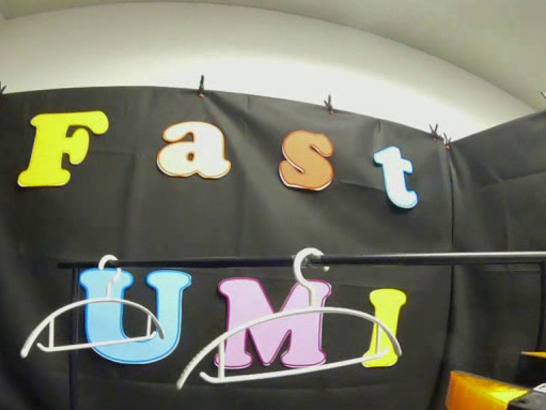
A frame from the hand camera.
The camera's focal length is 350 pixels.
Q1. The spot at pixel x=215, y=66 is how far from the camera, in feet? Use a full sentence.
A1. The spot at pixel x=215, y=66 appears at a camera distance of 4.7 feet.

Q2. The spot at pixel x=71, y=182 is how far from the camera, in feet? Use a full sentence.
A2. The spot at pixel x=71, y=182 appears at a camera distance of 3.0 feet.

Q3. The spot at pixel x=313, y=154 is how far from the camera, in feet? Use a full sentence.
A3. The spot at pixel x=313, y=154 appears at a camera distance of 4.0 feet.

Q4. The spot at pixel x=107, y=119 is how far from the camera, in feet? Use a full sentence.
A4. The spot at pixel x=107, y=119 appears at a camera distance of 3.3 feet.

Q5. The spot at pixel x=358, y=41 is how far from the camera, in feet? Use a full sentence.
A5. The spot at pixel x=358, y=41 appears at a camera distance of 5.8 feet.

